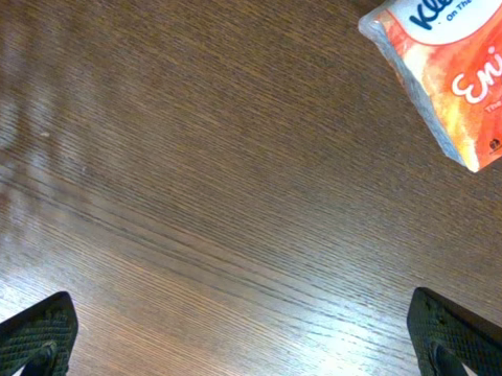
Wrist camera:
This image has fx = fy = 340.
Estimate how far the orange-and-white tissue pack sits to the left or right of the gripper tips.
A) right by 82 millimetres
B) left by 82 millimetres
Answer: A
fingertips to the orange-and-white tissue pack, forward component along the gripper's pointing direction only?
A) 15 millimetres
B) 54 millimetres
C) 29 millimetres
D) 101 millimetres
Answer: B
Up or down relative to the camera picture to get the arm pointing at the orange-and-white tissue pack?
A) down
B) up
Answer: B
